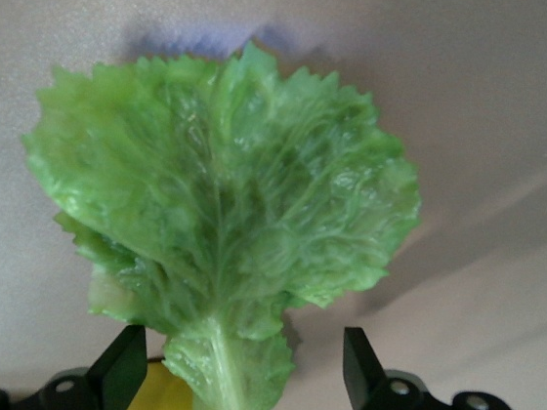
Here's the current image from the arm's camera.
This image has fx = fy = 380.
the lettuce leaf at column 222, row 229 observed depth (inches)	4.5
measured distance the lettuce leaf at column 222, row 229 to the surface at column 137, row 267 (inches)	1.4
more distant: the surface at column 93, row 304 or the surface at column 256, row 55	surface at column 93, row 304
